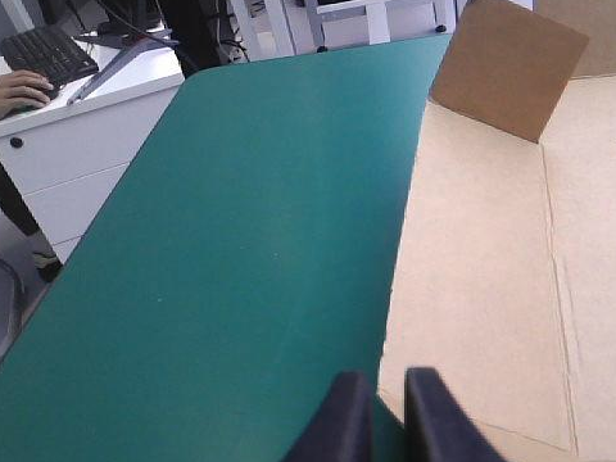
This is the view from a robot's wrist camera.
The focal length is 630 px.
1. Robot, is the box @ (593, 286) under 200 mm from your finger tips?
no
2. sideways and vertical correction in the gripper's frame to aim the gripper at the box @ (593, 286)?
right: 126 mm, down: 80 mm
